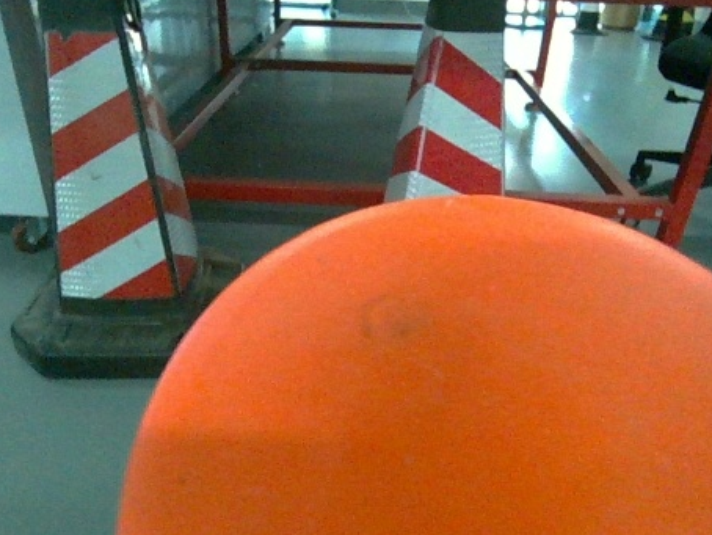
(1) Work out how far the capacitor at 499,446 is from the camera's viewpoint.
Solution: Estimated at 6.7 centimeters.
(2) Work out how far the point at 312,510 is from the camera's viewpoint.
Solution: Estimated at 6.6 centimeters.
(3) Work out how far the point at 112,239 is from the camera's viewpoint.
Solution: Estimated at 98.5 centimeters.
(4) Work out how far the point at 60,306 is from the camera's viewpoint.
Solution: Estimated at 102.3 centimeters.
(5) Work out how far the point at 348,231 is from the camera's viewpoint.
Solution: Estimated at 9.2 centimeters.
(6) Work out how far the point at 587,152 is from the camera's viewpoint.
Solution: Estimated at 167.4 centimeters.
